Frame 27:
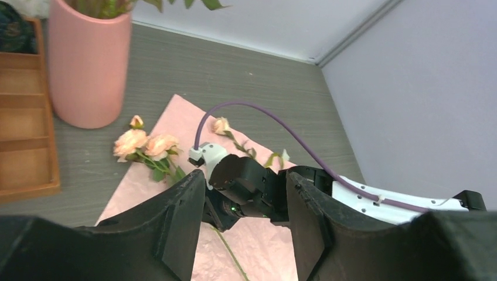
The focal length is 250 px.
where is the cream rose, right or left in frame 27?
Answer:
Left.
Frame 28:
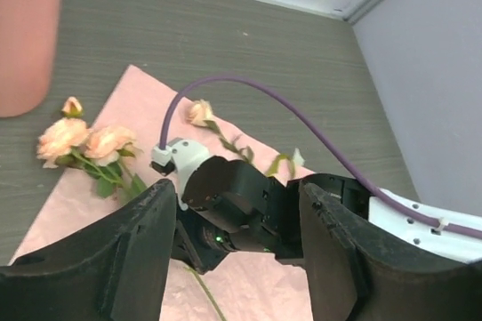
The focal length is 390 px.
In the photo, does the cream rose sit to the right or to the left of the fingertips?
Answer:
Left.
